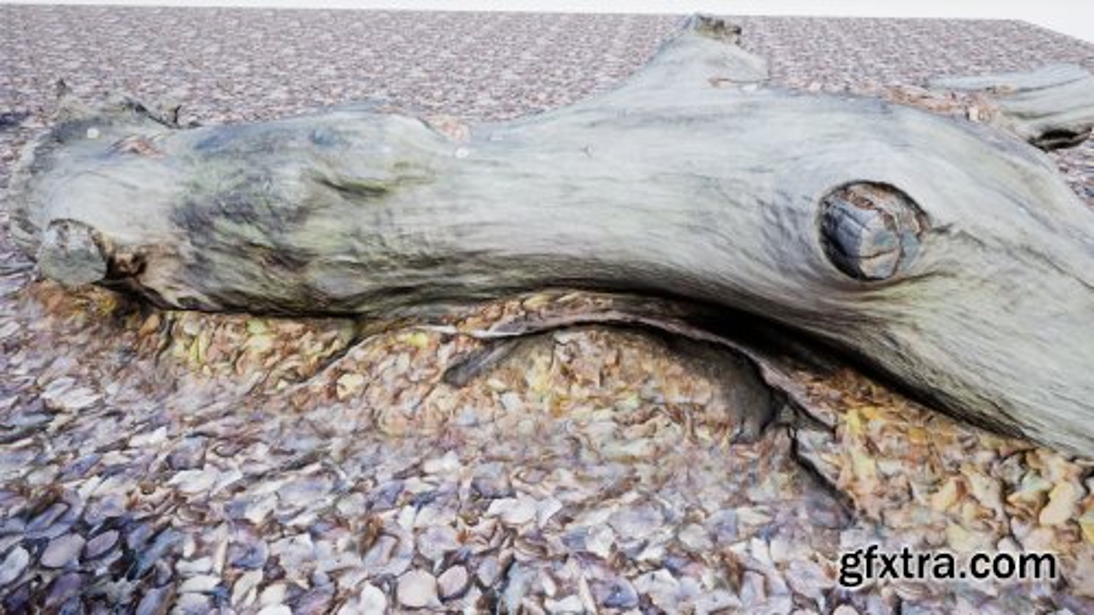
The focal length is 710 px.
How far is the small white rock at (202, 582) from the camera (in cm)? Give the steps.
Edge pixels: (182, 583), (219, 584)
Real span ≈ 11.1 cm
Apparent span = √((219 - 182)² + (584 - 583)²) = 37 px
Distance from the camera = focal length · real span / apparent span = 710 · 11.1 / 37 = 213.0 cm
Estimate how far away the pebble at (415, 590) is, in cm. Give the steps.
Edge pixels: (395, 591), (437, 591)
Real span ≈ 12.6 cm
Apparent span = 437 - 395 = 42 px
Distance from the camera = focal length · real span / apparent span = 710 · 12.6 / 42 = 213.0 cm
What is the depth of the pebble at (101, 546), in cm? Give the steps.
Edge pixels: (83, 555), (119, 533)
Real span ≈ 13.4 cm
Apparent span = √((119 - 83)² + (555 - 533)²) = 42 px
Distance from the camera = focal length · real span / apparent span = 710 · 13.4 / 42 = 226.5 cm
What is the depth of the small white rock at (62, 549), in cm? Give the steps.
Edge pixels: (39, 561), (85, 541)
Real span ≈ 15.6 cm
Apparent span = √((85 - 39)² + (561 - 541)²) = 50 px
Distance from the camera = focal length · real span / apparent span = 710 · 15.6 / 50 = 221.5 cm
